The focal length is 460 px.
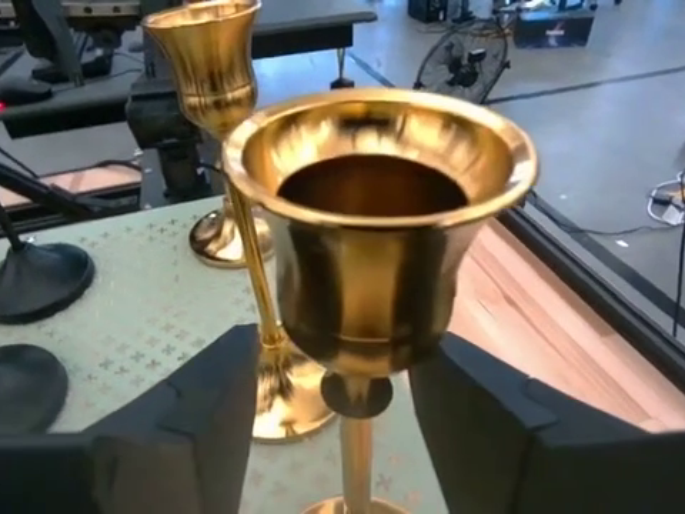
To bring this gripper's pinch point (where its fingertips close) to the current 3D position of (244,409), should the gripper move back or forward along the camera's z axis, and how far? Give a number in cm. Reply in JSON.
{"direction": "back", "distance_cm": 2.8}

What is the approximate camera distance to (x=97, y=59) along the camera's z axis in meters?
0.888

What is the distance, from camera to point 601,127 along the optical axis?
2.786 meters

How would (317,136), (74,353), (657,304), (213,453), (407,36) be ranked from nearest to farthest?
1. (213,453)
2. (317,136)
3. (74,353)
4. (657,304)
5. (407,36)

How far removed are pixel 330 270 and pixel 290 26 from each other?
0.873 meters

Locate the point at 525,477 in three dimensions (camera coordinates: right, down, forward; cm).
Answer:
(2.5, 3.0, 6.5)

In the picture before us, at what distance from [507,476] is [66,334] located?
249mm

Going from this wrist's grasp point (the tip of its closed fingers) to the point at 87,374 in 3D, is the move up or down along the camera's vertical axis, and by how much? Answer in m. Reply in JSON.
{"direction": "down", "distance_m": 0.041}

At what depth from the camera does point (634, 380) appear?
40.6 cm

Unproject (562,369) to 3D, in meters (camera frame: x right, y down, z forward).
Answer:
(0.186, 0.096, 0.414)

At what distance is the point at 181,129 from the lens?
21.54 inches

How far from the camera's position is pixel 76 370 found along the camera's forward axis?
224mm

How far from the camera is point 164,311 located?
0.257m

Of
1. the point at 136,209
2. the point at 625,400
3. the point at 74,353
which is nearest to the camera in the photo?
the point at 74,353

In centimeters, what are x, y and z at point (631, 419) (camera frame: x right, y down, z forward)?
(22.1, 12.5, 37.9)

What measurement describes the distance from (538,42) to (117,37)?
4340mm

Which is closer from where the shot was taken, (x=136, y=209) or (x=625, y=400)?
(x=625, y=400)

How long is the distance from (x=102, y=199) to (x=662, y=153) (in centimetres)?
278.0

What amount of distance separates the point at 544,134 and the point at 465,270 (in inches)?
100.02

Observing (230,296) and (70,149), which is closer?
(230,296)

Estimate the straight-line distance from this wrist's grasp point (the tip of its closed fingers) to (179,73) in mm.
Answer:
80

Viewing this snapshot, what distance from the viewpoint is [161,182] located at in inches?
24.64

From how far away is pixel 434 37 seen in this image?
4251 millimetres

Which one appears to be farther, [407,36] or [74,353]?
[407,36]

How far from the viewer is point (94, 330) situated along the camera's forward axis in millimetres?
245

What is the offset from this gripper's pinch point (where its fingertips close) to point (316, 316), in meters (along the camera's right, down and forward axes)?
(-0.003, -0.009, -0.031)

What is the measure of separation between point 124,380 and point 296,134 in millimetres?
187
